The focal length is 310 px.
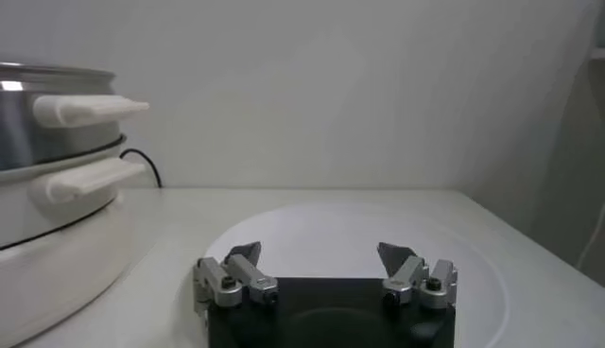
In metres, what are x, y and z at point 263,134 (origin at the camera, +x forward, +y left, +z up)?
(0.624, 0.086, 0.082)

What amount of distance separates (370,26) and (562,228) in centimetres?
62.4

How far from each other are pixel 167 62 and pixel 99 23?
137 millimetres

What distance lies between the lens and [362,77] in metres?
0.594

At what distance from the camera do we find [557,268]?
38.2 centimetres

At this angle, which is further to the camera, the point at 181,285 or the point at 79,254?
the point at 181,285

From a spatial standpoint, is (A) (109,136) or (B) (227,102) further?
(B) (227,102)

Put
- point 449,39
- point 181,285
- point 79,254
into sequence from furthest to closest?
point 449,39, point 181,285, point 79,254

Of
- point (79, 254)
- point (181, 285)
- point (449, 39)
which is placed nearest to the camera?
point (79, 254)

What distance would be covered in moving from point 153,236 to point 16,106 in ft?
0.854

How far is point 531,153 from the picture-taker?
2.122 feet

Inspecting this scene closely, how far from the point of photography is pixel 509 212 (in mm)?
685

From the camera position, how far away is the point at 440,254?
38.9 centimetres

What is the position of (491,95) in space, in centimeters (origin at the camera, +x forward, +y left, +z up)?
(60.9, -36.7, 15.9)

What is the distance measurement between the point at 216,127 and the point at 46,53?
1.121ft

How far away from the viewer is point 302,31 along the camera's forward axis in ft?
1.864

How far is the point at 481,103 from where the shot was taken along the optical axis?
614mm

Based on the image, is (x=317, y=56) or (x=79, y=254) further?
(x=317, y=56)

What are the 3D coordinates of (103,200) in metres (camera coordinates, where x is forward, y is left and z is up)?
(0.310, 0.204, -0.025)

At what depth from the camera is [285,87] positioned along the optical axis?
598 mm

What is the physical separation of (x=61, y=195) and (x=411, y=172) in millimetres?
586

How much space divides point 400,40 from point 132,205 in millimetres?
579

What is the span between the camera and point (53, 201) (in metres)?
0.241
